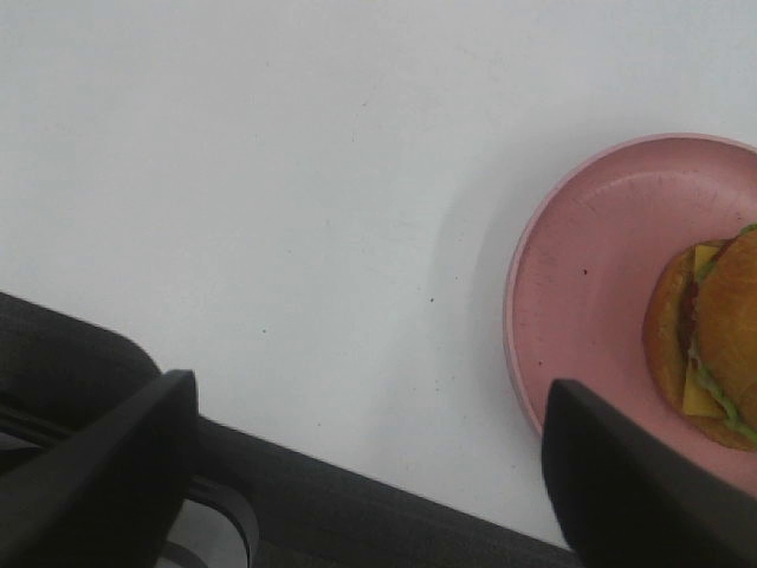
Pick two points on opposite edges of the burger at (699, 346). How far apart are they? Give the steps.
True span: about 9.2 cm
Endpoints: (699, 243), (699, 428)
Apparent span = 428 - 243 = 185 px
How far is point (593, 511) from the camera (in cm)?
10.3
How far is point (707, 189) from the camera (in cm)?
33.0
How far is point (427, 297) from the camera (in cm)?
32.0
